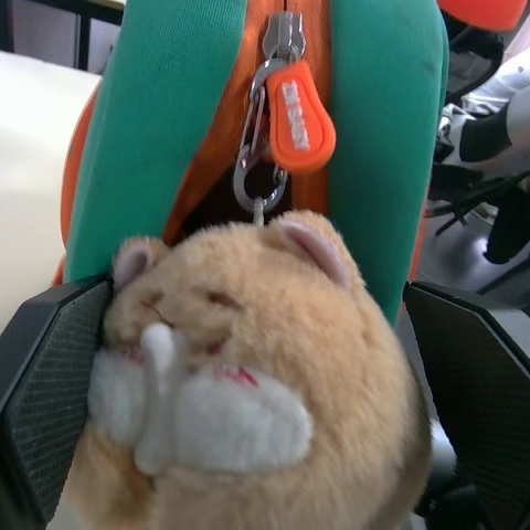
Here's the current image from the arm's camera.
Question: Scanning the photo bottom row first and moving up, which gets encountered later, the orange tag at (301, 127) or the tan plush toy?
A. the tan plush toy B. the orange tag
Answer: B. the orange tag

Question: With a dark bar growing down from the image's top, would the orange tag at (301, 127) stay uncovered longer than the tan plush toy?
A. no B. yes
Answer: A. no

